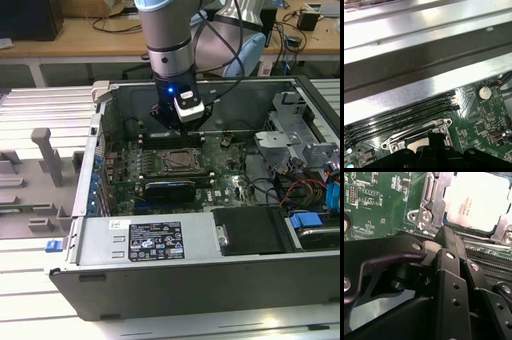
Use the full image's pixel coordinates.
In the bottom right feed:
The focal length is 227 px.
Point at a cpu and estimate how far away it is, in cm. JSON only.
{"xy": [481, 196], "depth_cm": 16.9}
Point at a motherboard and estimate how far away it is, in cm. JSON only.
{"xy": [364, 174], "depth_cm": 18.4}
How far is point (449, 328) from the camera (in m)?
0.070
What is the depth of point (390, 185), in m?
0.185
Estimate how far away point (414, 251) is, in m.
0.108
